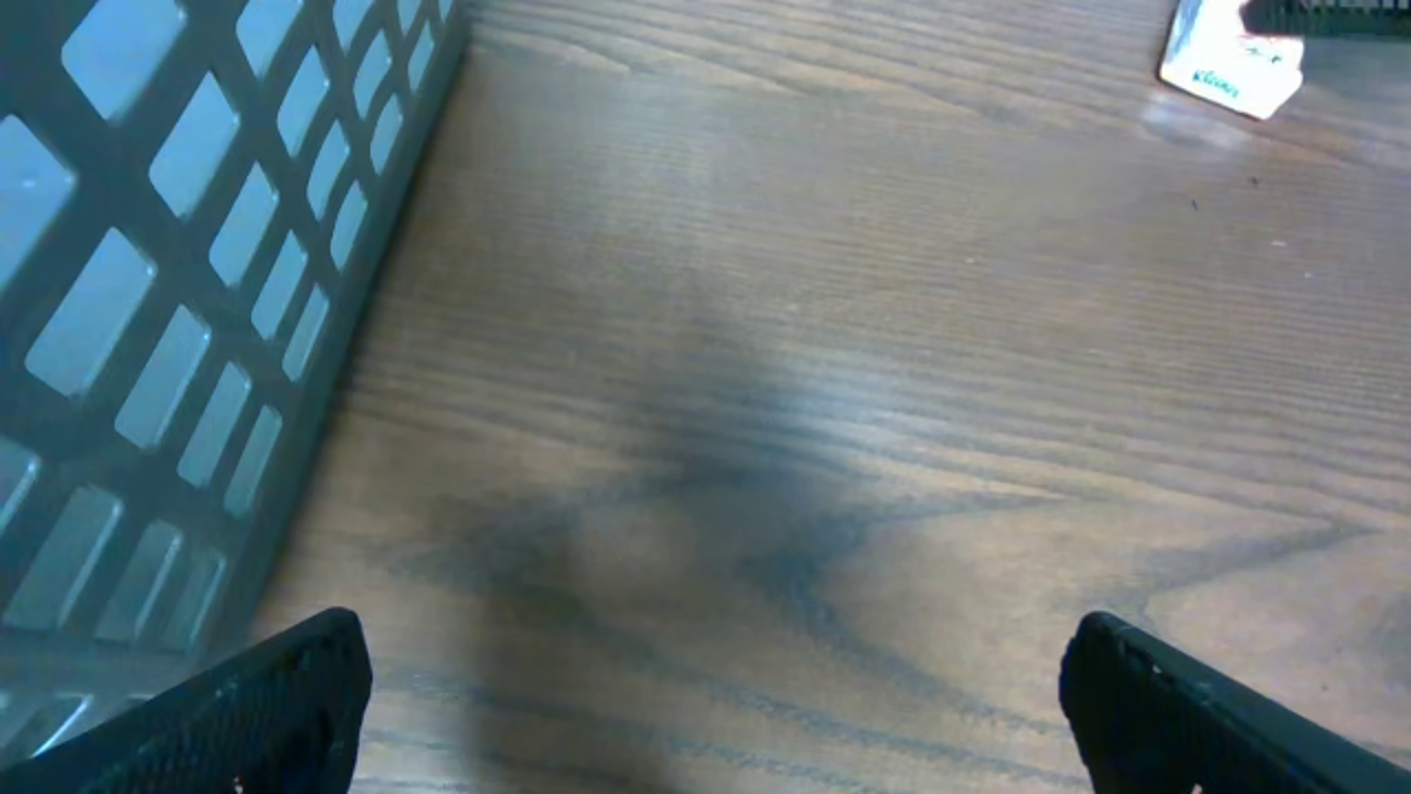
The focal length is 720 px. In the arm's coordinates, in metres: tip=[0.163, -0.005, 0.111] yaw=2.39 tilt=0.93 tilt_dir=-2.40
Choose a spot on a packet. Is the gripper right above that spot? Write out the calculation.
Packet: pixel (1231, 62)
Spot straight below the gripper: (661, 711)
Gap right in the image ≈ 0.257 m
Gap up in the image ≈ 0.281 m
Image right, in the arm's axes = (cos(yaw), sin(yaw)) = (cos(2.39), sin(2.39)) = (-0.731, 0.683)
Image up, in the arm's axes = (-sin(yaw), cos(yaw)) = (-0.683, -0.731)
Move = gap right × image right + gap up × image up = 0.257 × (-0.731, 0.683) + 0.281 × (-0.683, -0.731) = (-0.380, -0.030) m
Goal = tip + move = (0.163, -0.005) + (-0.380, -0.030) = (-0.217, -0.035) m
Distance to move = √((-0.380)² + (-0.030)²) = 0.381 m
Lined up (within 0.02 m)? 0.381 ≥ 0.02, so no
